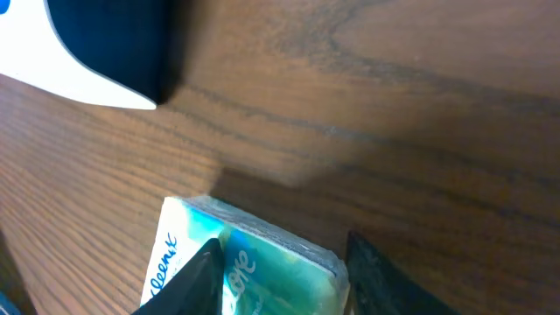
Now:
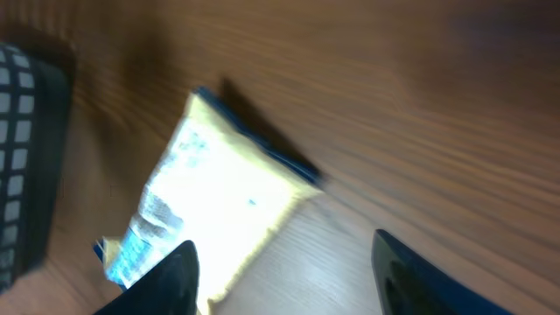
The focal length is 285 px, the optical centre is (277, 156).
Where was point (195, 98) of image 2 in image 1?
out of view
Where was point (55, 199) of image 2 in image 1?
out of view
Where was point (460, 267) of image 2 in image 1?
out of view
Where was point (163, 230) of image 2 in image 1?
out of view
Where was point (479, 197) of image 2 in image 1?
out of view
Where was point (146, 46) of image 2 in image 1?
out of view
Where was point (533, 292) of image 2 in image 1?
out of view
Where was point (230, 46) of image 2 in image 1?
out of view
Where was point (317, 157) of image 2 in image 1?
[35, 296]
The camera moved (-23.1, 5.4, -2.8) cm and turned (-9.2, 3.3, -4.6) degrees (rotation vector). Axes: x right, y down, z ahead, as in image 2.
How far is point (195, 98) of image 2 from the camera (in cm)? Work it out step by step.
In image 1: out of view, so can't triangulate
Depth by eye ≈ 24.6 cm
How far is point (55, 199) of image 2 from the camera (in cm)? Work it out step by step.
In image 1: out of view, so can't triangulate
Depth by eye ≈ 40.8 cm
